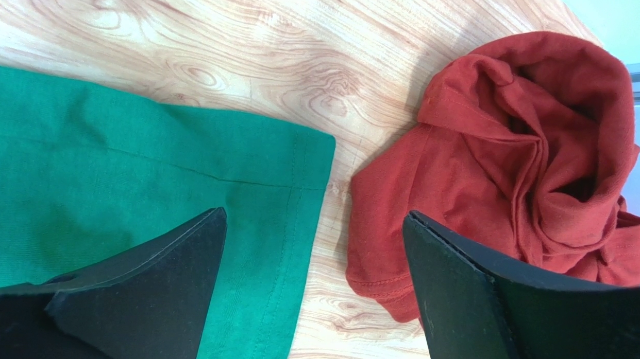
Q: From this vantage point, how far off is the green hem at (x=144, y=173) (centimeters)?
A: 15.0cm
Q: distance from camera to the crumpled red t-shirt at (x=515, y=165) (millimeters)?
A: 203mm
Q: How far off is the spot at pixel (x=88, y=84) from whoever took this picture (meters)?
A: 0.136m
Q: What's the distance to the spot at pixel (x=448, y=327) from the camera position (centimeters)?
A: 10.1cm
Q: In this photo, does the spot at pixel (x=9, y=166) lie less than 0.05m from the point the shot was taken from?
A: no
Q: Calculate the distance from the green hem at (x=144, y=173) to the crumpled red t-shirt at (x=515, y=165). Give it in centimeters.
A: 20.7cm
